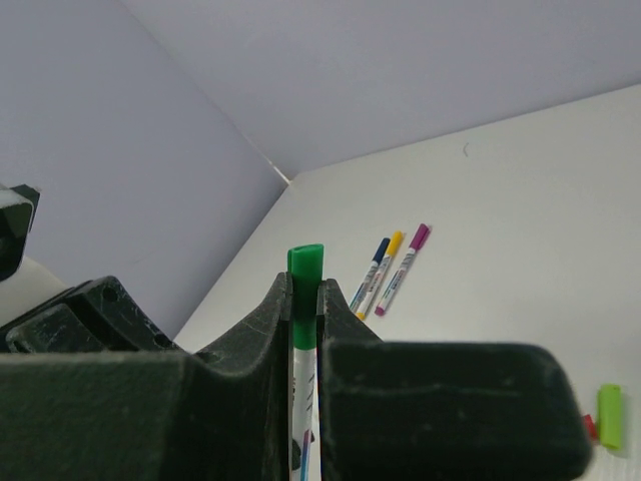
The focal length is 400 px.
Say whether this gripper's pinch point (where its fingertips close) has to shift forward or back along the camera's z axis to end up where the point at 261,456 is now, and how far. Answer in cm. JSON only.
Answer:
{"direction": "back", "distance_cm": 8.9}

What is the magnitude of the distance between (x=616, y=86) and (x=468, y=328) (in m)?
0.374

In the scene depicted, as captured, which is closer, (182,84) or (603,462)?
(603,462)

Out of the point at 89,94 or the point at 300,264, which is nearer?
the point at 300,264

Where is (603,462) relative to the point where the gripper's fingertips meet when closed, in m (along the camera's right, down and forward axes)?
(0.183, 0.130, 0.106)

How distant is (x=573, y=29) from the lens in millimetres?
464

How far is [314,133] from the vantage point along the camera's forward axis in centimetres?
83.4

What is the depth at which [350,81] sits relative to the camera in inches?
26.78

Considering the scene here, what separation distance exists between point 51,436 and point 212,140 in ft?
3.081

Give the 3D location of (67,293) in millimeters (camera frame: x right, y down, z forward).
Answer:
(-120, 25, 179)

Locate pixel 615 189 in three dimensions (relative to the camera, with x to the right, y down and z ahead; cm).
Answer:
(28.8, -4.8, 39.0)

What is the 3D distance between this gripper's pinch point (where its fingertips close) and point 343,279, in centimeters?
42.1

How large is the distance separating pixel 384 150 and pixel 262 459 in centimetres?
74.9

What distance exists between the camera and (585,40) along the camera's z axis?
46.7cm

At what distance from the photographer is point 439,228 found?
20.24 inches

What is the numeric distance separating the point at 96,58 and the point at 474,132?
715 millimetres

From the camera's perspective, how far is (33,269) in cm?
17.8

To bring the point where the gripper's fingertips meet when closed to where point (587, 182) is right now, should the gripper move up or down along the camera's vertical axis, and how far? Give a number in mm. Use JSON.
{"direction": "up", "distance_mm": 75}

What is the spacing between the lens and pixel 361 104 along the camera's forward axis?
71.0cm

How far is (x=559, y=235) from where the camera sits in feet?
1.294

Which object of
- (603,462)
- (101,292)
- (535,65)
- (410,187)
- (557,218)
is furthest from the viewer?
(410,187)

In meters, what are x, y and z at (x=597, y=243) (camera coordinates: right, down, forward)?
(0.251, 0.005, 0.364)

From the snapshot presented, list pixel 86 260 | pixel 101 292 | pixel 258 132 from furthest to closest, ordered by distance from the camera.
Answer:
pixel 258 132, pixel 86 260, pixel 101 292

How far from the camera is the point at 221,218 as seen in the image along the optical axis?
0.910 metres

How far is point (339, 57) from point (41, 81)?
531 millimetres

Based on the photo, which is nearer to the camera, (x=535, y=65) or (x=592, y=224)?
(x=592, y=224)

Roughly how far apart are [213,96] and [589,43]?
72.1 cm
